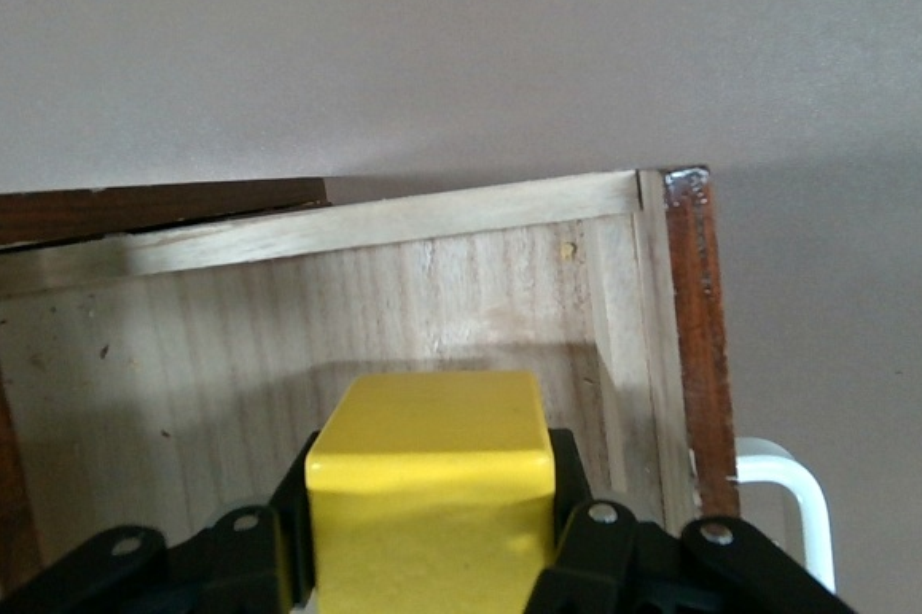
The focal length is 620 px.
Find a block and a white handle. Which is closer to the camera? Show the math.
Block: pixel (430, 481), depth: about 12.4 cm
White handle: pixel (796, 493), depth: about 16.6 cm
Compare the depths: 12.4 < 16.6
Closer to the camera: block
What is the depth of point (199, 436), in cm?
16.8
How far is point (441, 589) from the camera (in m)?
0.127
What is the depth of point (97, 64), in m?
0.325
